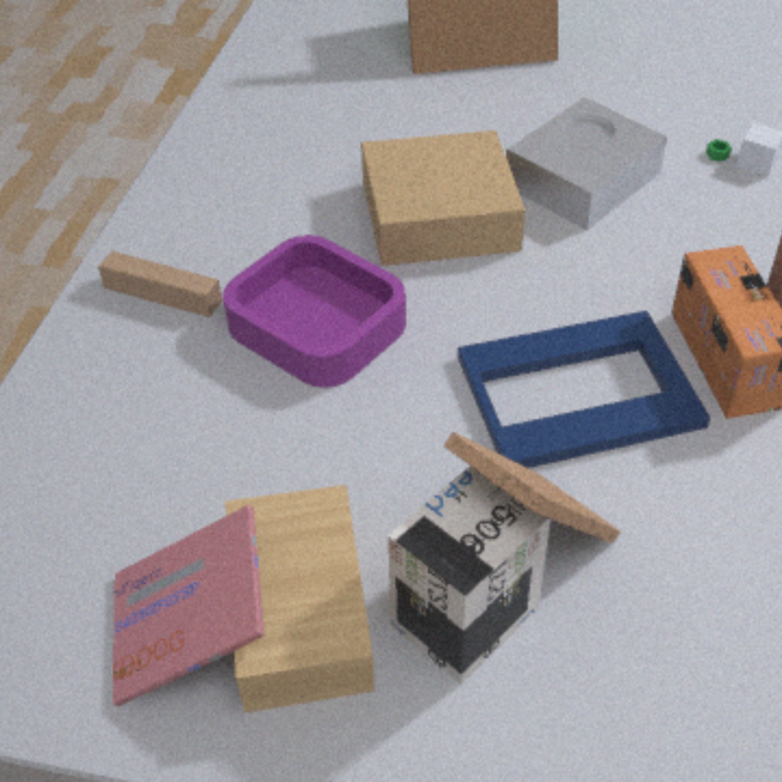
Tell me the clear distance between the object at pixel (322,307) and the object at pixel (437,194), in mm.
24 millimeters.
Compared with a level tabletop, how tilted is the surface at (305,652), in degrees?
0 deg.
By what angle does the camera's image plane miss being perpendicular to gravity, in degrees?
43 deg.
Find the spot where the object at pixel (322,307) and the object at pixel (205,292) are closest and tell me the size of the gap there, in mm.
12 millimeters.
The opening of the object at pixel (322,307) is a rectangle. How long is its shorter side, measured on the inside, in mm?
71 millimeters.
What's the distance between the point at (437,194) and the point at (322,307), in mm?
111 millimeters.
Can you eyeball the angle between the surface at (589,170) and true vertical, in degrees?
90 deg.
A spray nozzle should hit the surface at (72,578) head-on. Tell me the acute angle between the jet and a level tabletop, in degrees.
90 deg.
